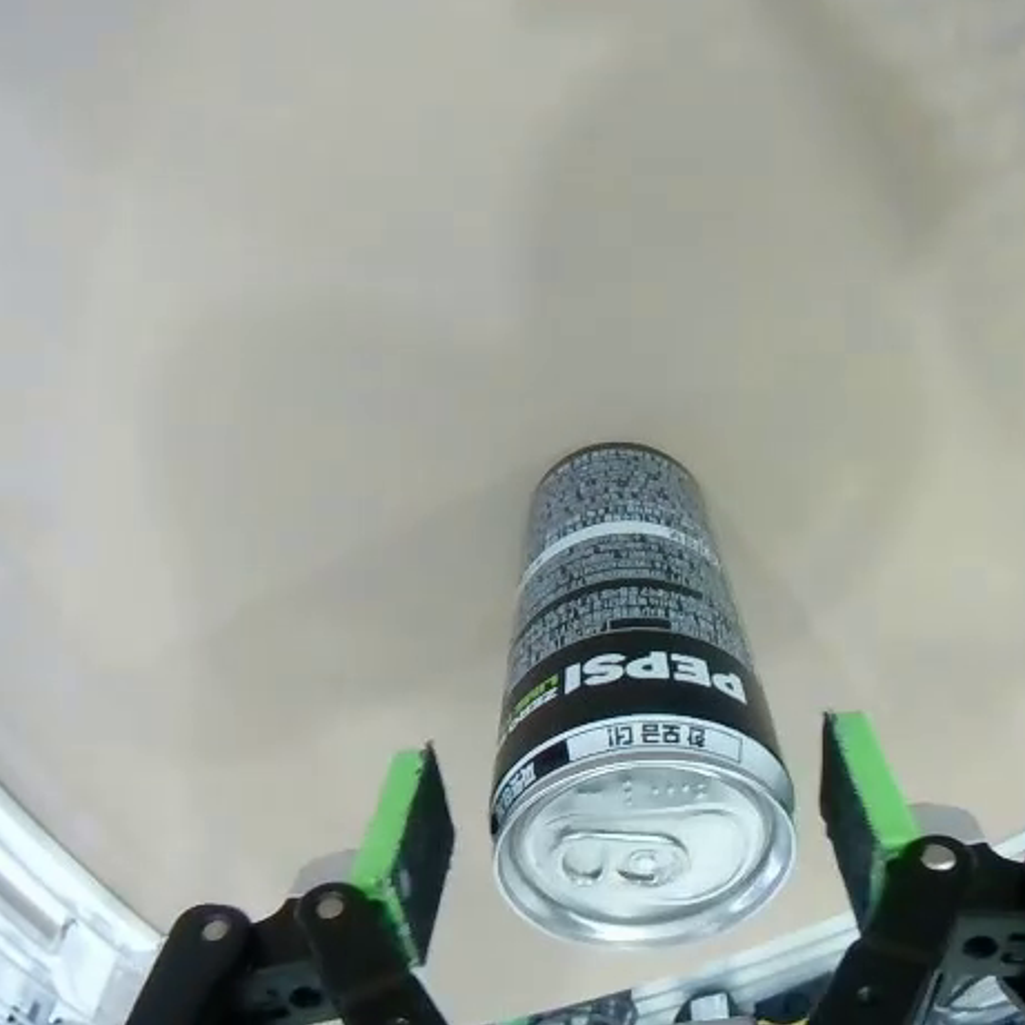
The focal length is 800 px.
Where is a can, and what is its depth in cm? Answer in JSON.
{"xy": [643, 790], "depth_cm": 12.0}
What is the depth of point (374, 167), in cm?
20.1
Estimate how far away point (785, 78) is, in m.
0.19
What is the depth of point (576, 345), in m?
0.23
